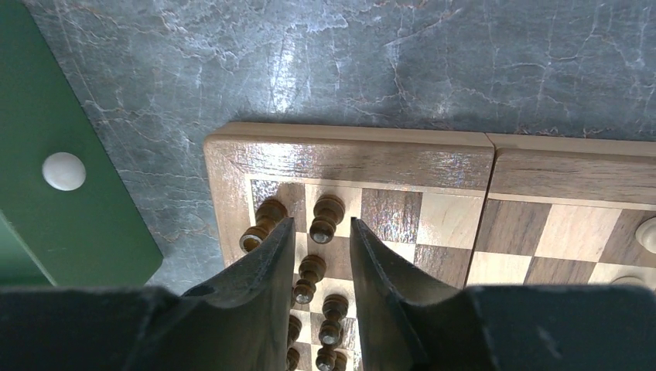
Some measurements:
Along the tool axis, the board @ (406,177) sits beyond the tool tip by 0.023 metres.
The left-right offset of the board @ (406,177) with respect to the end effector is 0.041 metres right.
